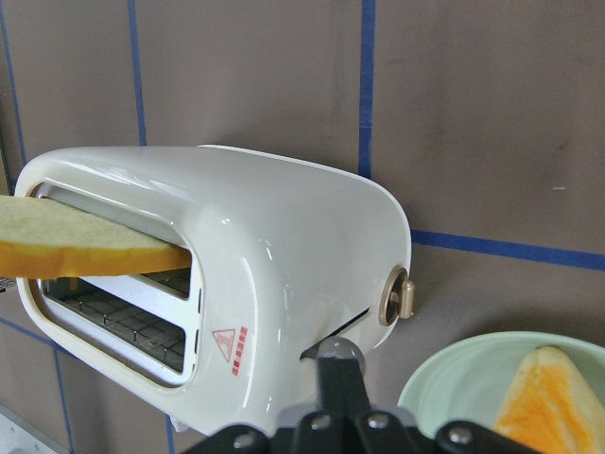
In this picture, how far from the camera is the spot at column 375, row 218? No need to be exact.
267 millimetres
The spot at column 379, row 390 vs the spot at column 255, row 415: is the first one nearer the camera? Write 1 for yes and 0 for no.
0
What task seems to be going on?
A gripper seems to be making toast, with its tip by the toaster's lever.
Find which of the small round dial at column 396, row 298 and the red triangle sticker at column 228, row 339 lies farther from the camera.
the small round dial
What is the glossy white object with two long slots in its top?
A toaster
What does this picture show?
A white two-slot toaster with a slice of bread sticking out of one slot sits on a brownish surface marked with blue lines, beside a pale green plate holding another piece of bread, with a dark gripper at the bottom edge.
